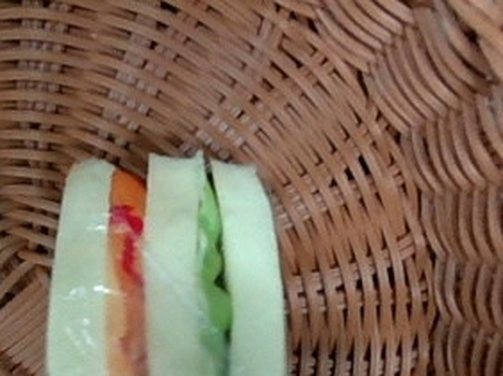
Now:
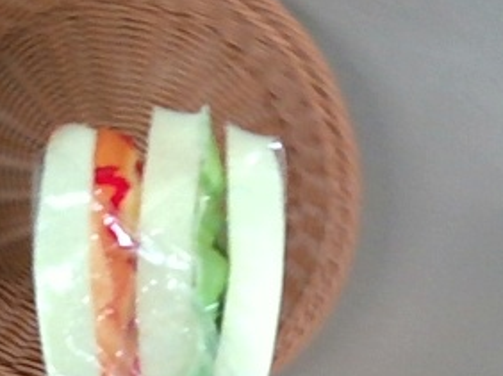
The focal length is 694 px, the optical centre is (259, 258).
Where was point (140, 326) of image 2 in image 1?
moved
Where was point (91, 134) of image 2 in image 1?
moved
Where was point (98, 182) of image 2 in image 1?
moved
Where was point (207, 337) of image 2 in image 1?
moved
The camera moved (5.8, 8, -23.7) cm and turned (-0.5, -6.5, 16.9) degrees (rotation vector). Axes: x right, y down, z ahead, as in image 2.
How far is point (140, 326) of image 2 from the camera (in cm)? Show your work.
In image 1: it moved, so can't triangulate
Estimated depth ≈ 13.9 cm
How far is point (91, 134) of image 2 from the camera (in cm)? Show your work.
In image 1: it moved, so can't triangulate
Estimated depth ≈ 15.7 cm
